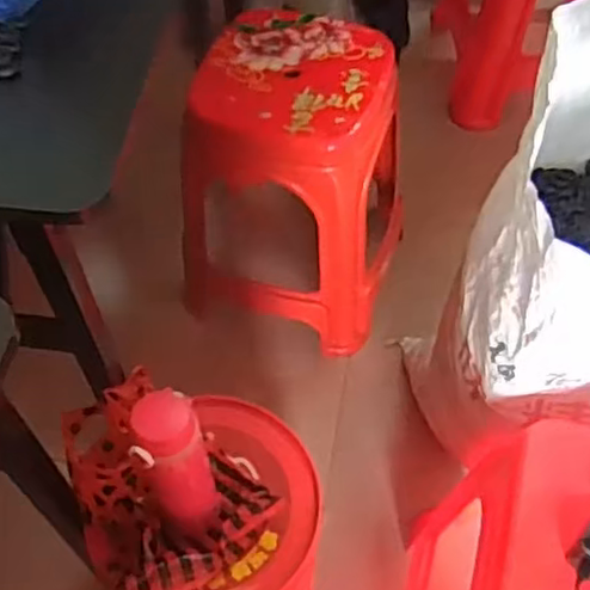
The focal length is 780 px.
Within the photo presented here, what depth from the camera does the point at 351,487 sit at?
1211 mm

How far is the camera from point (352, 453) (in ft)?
4.096

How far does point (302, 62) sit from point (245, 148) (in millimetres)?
160

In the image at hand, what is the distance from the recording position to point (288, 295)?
4.337 ft

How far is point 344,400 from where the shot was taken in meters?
1.310

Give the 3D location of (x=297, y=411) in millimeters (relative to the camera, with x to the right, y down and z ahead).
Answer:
(2, 197, 1292)

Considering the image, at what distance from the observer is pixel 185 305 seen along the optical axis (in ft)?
4.737

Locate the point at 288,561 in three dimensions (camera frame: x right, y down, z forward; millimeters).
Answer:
(-9, 291, 827)

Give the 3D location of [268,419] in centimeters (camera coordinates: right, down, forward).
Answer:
(-3.4, 15.0, 91.6)

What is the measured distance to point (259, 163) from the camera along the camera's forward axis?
1.113 meters

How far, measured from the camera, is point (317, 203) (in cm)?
113.1

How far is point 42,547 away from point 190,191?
1.865 ft

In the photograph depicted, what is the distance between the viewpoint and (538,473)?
74.4 centimetres

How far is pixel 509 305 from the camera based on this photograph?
2.413ft
